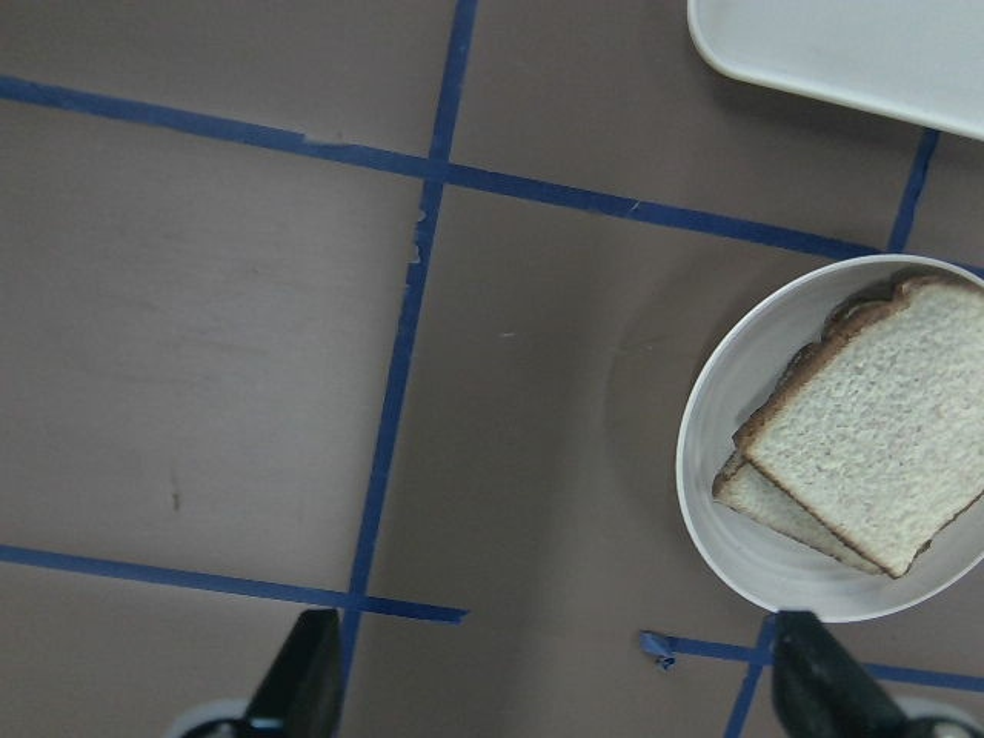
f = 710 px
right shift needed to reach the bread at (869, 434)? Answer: Yes
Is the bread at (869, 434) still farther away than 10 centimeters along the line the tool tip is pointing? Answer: Yes
